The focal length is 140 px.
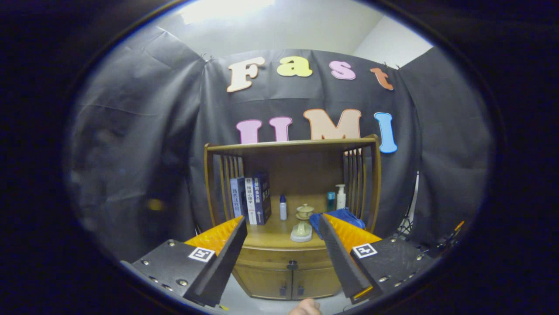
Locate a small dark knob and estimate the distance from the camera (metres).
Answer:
(292, 264), 0.360 metres

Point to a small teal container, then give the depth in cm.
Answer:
(331, 200), 62.4 cm

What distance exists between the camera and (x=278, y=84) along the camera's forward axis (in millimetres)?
732

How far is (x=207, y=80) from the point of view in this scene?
0.691 meters

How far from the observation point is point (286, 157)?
0.730 m

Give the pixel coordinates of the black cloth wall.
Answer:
(144, 144)

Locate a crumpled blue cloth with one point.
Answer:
[338,216]

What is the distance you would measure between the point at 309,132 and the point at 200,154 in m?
0.598

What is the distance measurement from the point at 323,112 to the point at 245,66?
64.7 centimetres

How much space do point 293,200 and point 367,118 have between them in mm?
704

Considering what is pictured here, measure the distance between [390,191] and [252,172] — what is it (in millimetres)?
850

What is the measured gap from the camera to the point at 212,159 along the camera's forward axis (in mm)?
439

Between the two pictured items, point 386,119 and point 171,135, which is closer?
point 171,135

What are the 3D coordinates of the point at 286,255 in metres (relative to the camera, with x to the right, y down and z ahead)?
(0.014, 0.342, 0.371)

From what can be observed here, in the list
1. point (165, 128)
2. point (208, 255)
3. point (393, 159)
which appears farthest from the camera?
point (393, 159)

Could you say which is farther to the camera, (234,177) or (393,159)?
(393,159)

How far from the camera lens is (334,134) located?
0.727 m

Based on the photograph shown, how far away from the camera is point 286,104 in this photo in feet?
2.386

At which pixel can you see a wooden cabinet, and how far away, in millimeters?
(290, 205), 717 millimeters

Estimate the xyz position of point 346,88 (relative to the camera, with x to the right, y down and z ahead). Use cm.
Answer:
(40.5, -54.7, 72.4)

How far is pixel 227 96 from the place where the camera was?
0.738 m

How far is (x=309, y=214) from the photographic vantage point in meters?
0.598
